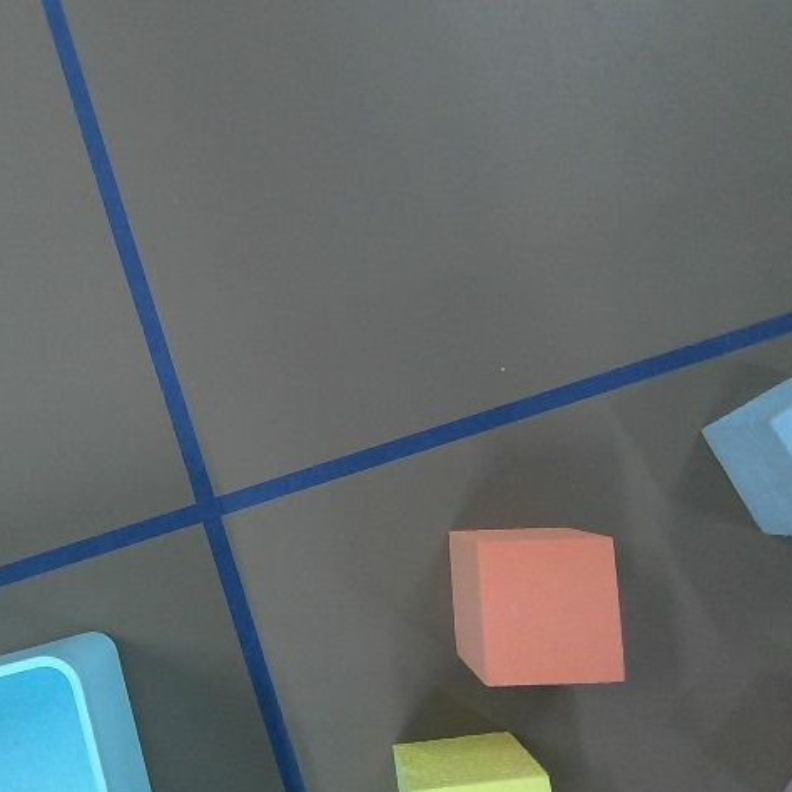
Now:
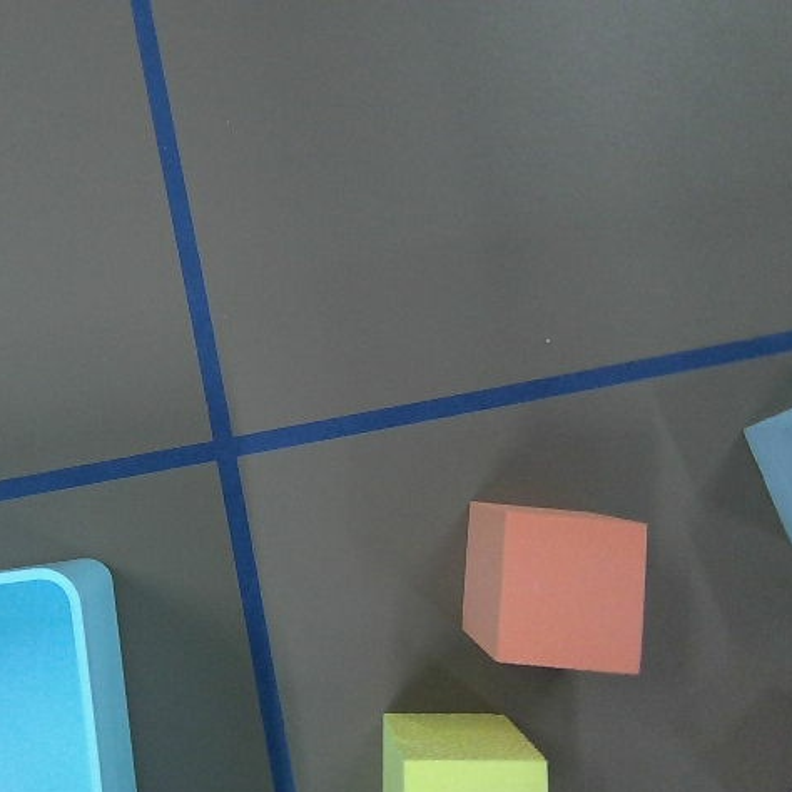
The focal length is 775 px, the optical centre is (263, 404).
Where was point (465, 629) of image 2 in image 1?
[459, 654]
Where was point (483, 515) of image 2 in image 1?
[460, 544]
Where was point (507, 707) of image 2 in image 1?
[509, 724]
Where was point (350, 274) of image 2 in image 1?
[307, 329]
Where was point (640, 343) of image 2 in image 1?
[591, 360]
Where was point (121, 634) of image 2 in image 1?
[131, 700]
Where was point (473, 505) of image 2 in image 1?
[451, 534]
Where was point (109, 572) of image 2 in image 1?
[113, 642]
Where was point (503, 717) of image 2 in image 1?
[507, 734]
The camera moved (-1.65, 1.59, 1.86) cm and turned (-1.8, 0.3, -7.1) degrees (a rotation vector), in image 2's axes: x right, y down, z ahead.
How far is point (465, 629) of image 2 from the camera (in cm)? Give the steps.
Match in image 1: (459, 654)
Lens distortion: small
Without the rotation = (459, 654) rotated by (1.8, -0.3, 7.1) degrees = (422, 649)
Disparity in x = 422 - 465 = -43 px
Pixels from centre = 422 - 263 = 159 px
Depth = (focal length * move right - pixels from centre * move ahead) / disparity = (775 * (-1.65) - 159 * 1.86) / (-43) = (-1278.75 - 295.74) / (-43) = -1574.49 / (-43) = 36.6 cm
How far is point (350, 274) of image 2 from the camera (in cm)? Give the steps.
Match in image 1: (307, 329)
Lens distortion: small
Without the rotation = (307, 329) rotated by (1.8, -0.3, 7.1) degrees = (314, 310)
Disparity in x = 314 - 350 = -36 px
Pixels from centre = 314 - 263 = 51 px
Depth = (focal length * move right - pixels from centre * move ahead) / disparity = (775 * (-1.65) - 51 * 1.86) / (-36) = (-1278.75 - 94.86) / (-36) = -1373.61 / (-36) = 38.2 cm
